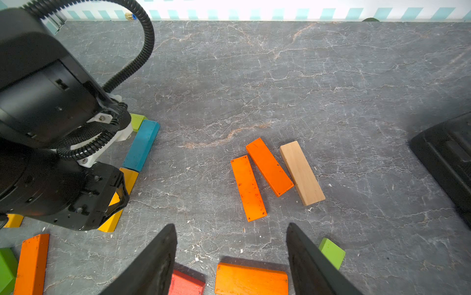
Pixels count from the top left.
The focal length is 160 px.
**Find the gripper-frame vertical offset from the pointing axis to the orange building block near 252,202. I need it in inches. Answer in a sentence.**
The up/down offset of the orange building block near 252,202 from the tool axis, in gripper coordinates, is 3.7 inches down.

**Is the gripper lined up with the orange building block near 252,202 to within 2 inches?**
no

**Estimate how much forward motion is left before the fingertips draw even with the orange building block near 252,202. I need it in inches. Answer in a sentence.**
The forward distance from the fingertips along the gripper's axis to the orange building block near 252,202 is 4.7 inches.

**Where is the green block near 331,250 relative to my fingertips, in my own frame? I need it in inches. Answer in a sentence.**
The end effector reaches the green block near 331,250 with its fingertips after moving 5.0 inches to the right, 4.8 inches down and 2.8 inches forward.

